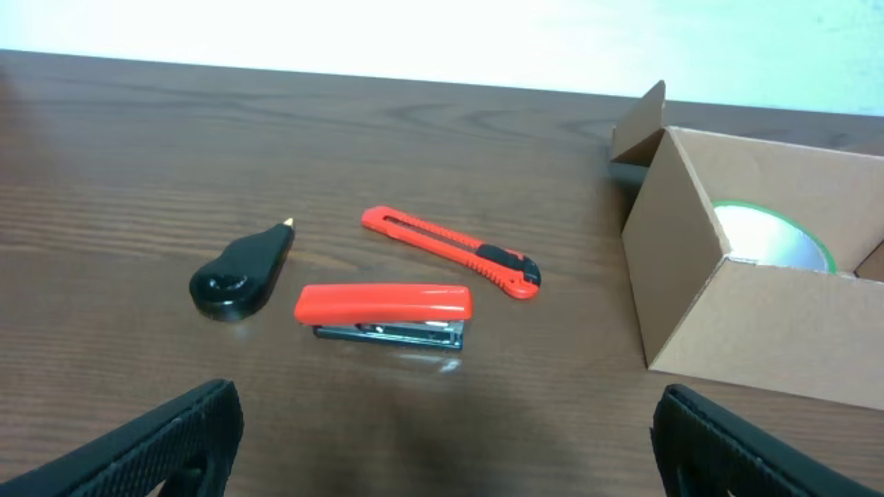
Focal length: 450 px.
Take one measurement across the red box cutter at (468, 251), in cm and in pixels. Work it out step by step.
Actual size ≈ 14.5 cm
Edge pixels: (373, 207), (539, 285)
Apparent size = √((539 − 373)² + (285 − 207)²) = 183 px
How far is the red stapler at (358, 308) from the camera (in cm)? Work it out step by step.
Actual size ≈ 9.9 cm
Edge pixels: (298, 303), (467, 318)
Apparent size = √((467 − 298)² + (318 − 303)²) = 170 px
Distance = focal length × actual size / apparent size = 450 × 9.9 / 170 = 26.2 cm
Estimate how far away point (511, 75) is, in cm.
58.5
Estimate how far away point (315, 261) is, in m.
0.33
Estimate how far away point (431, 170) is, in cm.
42.7
